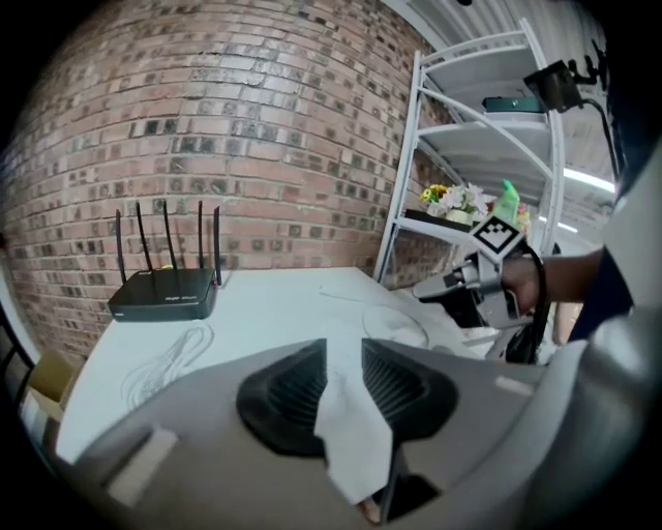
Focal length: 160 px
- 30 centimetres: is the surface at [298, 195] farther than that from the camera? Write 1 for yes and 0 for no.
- 1
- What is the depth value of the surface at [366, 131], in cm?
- 49.8 centimetres
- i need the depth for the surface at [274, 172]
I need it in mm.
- 429 millimetres
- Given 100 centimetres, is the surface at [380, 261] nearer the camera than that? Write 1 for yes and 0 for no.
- 1
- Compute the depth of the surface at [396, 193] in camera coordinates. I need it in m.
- 0.614 metres
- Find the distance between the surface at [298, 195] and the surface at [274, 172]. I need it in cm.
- 10.6 centimetres
